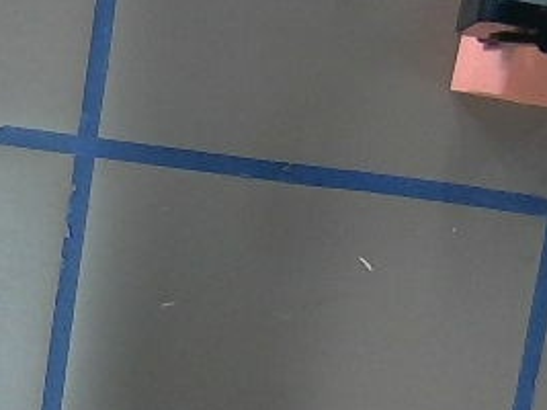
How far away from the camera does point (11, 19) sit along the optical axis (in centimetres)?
46.3

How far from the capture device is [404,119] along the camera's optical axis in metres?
0.499

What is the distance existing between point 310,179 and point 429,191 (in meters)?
0.061

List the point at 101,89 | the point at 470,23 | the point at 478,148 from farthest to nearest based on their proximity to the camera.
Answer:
the point at 478,148, the point at 101,89, the point at 470,23

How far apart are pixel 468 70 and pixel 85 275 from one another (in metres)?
0.215

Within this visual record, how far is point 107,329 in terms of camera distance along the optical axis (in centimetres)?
47.7

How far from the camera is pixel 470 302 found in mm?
508

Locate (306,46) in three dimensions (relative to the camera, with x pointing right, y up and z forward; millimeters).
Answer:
(16, 80, 489)

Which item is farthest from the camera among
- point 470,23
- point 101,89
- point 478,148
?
point 478,148

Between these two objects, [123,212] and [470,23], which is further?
[123,212]

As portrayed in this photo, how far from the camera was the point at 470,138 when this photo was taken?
0.506 meters

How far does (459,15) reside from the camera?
465mm

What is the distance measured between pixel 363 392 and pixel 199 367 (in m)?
0.085

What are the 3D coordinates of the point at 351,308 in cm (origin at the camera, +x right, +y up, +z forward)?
(3.9, -5.3, 49.7)

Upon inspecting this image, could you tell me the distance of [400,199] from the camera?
500 mm

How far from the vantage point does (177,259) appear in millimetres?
481

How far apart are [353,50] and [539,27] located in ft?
0.363

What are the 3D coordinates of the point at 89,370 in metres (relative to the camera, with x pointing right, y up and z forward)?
(-0.094, -0.084, 0.476)

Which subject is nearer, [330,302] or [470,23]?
[470,23]

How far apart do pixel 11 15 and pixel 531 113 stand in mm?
269

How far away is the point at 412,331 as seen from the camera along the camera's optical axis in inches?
19.80

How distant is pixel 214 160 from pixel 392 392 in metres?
0.151
